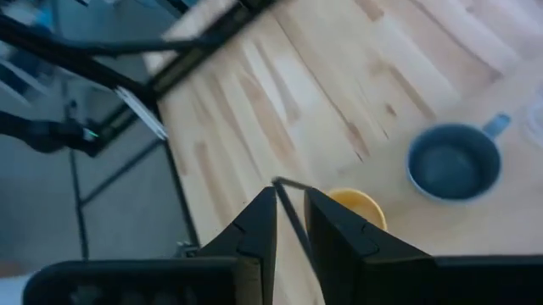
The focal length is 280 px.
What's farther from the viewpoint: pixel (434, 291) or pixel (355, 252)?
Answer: pixel (355, 252)
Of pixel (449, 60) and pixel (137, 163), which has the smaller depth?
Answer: pixel (449, 60)
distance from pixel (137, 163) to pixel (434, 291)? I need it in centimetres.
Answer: 209.2 cm
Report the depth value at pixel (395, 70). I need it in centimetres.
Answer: 46.7 cm
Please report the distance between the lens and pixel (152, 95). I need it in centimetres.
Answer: 71.8 cm
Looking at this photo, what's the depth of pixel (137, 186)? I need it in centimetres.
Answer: 186.9 cm
